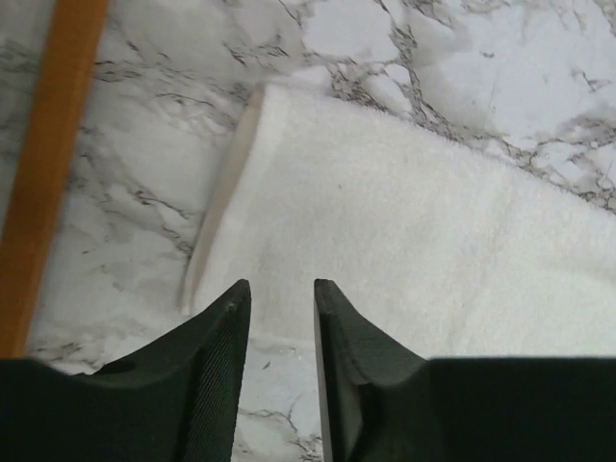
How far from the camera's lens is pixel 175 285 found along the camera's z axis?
0.243 metres

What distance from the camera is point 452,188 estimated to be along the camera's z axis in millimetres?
272

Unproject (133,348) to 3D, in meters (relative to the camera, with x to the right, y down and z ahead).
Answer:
(-0.103, 0.069, 0.242)

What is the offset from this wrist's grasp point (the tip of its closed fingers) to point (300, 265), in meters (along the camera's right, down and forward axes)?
(0.005, 0.001, 0.109)

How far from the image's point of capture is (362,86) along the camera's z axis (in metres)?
0.250

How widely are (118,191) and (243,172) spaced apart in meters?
0.069

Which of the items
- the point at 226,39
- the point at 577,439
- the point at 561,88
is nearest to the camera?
the point at 577,439

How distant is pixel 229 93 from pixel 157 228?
8.6cm

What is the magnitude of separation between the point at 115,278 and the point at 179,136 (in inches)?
3.48

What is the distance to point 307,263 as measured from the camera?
0.850 feet

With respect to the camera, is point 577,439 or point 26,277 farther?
point 26,277

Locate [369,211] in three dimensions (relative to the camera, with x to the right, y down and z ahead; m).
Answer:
(0.038, -0.012, 0.263)

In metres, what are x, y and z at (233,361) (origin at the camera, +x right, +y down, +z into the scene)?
(-0.018, 0.032, 0.102)

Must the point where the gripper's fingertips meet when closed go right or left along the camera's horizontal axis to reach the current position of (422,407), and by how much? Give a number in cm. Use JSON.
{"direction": "right", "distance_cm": 1.9}

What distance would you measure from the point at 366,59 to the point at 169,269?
0.169m

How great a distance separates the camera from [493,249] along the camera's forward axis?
11.30 inches

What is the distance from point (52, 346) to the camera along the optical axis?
0.232m

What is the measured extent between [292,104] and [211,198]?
0.072m

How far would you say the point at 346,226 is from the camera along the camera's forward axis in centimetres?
26.1

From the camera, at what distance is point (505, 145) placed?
279 millimetres

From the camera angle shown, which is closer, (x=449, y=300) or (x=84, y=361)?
(x=84, y=361)

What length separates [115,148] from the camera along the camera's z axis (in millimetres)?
224

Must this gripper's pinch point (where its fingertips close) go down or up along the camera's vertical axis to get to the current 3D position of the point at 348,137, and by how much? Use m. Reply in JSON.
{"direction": "up", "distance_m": 0.077}

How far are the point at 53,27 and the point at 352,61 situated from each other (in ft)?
0.507

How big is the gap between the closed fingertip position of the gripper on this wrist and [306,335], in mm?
127

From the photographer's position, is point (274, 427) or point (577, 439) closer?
point (577, 439)

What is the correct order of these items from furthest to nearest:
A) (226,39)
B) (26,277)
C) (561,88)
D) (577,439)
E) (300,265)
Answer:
1. (561,88)
2. (300,265)
3. (226,39)
4. (26,277)
5. (577,439)
